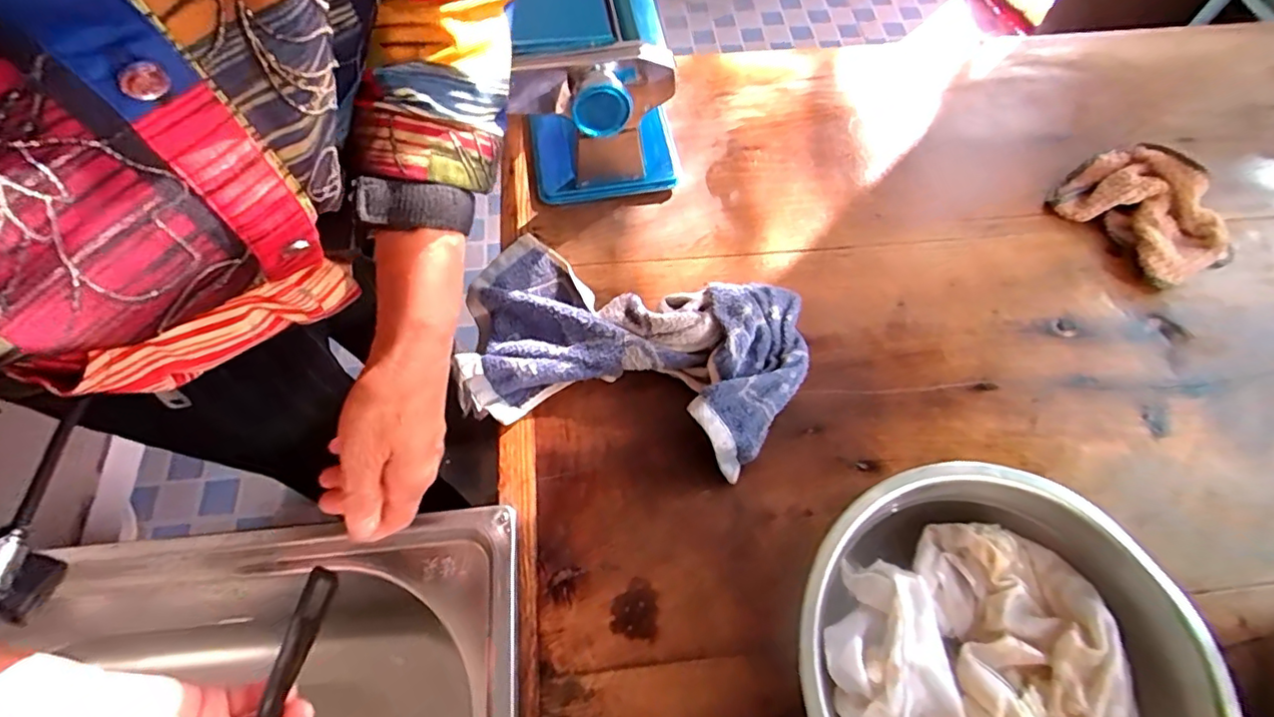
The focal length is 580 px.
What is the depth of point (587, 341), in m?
0.43
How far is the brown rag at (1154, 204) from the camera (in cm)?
53.4
